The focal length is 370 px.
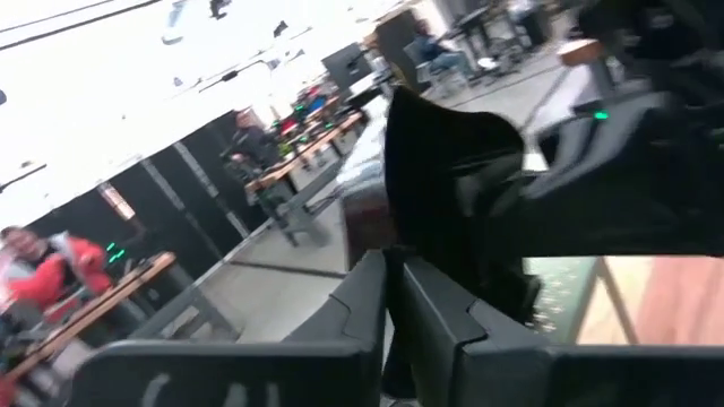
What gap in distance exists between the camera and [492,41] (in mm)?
4782

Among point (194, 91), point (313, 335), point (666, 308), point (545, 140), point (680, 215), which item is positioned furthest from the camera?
point (194, 91)

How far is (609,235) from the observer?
0.424ft

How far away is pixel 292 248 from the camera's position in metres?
3.838

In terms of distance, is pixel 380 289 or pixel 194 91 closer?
pixel 380 289

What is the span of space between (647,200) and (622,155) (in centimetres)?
1.8

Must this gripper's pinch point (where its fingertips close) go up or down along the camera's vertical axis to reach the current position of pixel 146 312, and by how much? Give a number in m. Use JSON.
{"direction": "down", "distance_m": 0.735}

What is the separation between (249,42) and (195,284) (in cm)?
300.5

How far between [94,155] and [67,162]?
223 mm

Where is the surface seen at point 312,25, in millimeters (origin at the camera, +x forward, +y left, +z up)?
(4648, 659, 2313)

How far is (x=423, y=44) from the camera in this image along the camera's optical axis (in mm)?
4659

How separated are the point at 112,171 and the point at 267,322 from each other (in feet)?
7.682

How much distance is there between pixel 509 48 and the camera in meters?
4.823

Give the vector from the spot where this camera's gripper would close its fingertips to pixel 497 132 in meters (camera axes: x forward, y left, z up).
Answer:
(0.032, -0.041, 0.048)

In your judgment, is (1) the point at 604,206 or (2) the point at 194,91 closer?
(1) the point at 604,206

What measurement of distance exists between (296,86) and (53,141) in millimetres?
2548

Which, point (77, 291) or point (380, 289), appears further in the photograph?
point (77, 291)

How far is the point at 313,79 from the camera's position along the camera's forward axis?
184.32 inches

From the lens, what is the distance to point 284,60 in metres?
4.518

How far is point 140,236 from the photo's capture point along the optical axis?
2.759 meters

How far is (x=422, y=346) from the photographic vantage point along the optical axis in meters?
0.079

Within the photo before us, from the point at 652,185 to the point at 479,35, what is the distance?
5360 mm

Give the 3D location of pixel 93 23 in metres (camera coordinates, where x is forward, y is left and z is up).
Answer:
(3.496, 2.616, 1.773)

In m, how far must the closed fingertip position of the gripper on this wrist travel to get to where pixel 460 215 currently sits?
0.039

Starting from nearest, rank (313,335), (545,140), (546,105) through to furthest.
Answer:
(313,335), (545,140), (546,105)

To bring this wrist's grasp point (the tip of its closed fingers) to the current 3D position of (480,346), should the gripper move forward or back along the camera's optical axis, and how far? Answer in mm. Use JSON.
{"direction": "back", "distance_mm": 53}

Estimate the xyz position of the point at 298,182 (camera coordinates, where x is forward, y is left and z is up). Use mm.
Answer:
(3708, 670, 244)
